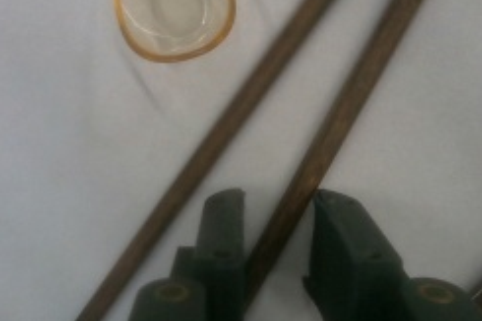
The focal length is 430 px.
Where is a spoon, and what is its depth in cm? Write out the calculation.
Pixel: (174, 4)
Edges: (115, 9), (233, 9)
Size in the image = 233 - 115 = 118 px
Actual size ~ 2.9 cm
Distance from the camera = focal length * actual size / size in the image = 430 * 2.9 / 118 = 10.6 cm
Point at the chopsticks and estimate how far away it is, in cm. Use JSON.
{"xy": [335, 134], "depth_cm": 10.8}
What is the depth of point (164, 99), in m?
0.11
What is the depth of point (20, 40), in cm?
10.8
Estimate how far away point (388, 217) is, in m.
0.11
